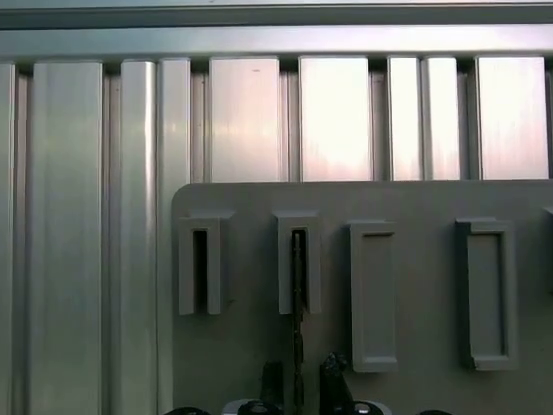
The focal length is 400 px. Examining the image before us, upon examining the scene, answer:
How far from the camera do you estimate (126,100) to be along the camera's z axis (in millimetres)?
172

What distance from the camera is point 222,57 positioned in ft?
0.568

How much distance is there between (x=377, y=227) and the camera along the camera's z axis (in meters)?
0.157

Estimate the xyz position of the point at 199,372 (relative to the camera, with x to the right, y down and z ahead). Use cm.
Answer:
(-3.2, 6.9, 16.4)

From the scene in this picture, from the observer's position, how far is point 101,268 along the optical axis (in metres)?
0.168

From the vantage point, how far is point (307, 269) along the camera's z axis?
149mm

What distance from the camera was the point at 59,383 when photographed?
0.167 metres

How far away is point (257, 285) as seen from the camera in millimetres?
165

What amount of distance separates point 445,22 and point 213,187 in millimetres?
125

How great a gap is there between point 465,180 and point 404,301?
0.188ft

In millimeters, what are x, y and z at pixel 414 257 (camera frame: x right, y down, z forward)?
(57, 21, 166)

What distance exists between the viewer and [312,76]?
0.566 ft

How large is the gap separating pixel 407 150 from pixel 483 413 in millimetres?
115

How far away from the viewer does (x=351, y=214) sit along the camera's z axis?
0.166 metres

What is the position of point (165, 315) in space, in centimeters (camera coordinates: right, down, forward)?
(-4.7, 4.6, 16.8)

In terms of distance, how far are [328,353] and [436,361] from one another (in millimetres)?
45

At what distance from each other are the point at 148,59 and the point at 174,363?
13.2 centimetres

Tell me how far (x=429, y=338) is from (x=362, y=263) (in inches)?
1.77
